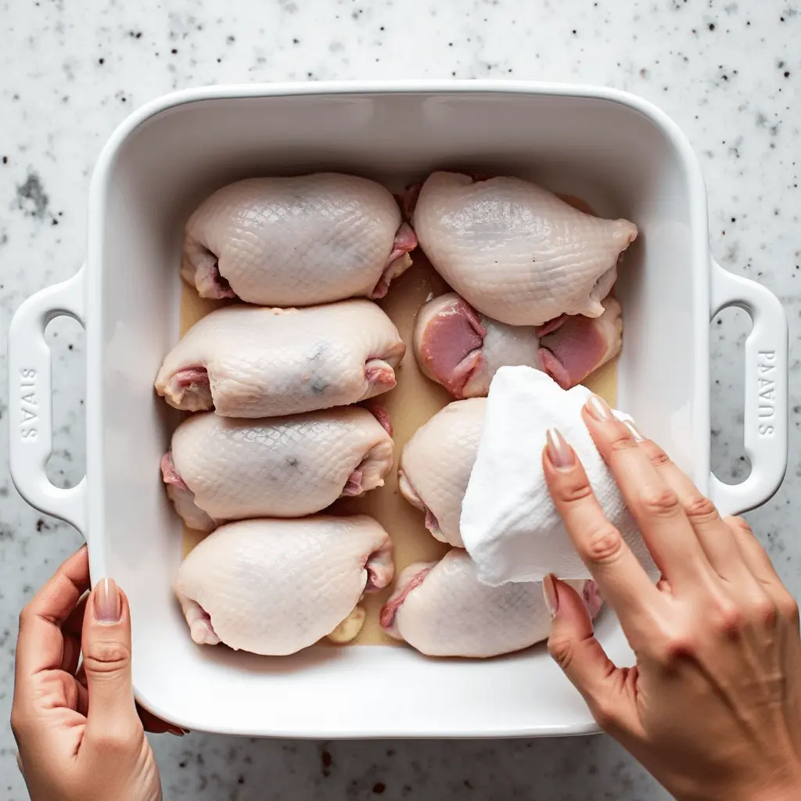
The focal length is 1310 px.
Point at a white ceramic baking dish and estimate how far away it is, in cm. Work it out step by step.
Location: (391, 155)
Opposite edges: (82, 530), (699, 177)
Size in pixels = sqrt((699 - 82)**2 + (530 - 177)**2) = 711 px
Real size ~ 30.9 cm
Depth = focal length * real size / size in pixels = 1310 * 30.9 / 711 = 56.9 cm
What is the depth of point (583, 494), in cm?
49.3
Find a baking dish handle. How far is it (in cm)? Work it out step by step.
Location: (39, 401)
Opposite edges: (41, 291), (41, 509)
Size in pixels = 509 - 291 = 218 px
Real size ~ 9.1 cm
Depth = focal length * real size / size in pixels = 1310 * 9.1 / 218 = 54.7 cm
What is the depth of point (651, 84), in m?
0.619
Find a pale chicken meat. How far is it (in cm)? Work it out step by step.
Location: (282, 360)
Opposite edges: (158, 375), (403, 346)
Size in pixels = sqrt((403 - 158)**2 + (375 - 346)**2) = 247 px
Real size ~ 11.0 cm
Depth = focal length * real size / size in pixels = 1310 * 11.0 / 247 = 58.3 cm
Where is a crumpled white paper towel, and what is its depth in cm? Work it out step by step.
Location: (521, 487)
Opposite edges: (532, 368), (533, 580)
Size in pixels = sqrt((533 - 532)**2 + (580 - 368)**2) = 212 px
Real size ~ 8.4 cm
Depth = focal length * real size / size in pixels = 1310 * 8.4 / 212 = 51.9 cm
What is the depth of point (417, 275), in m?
0.627
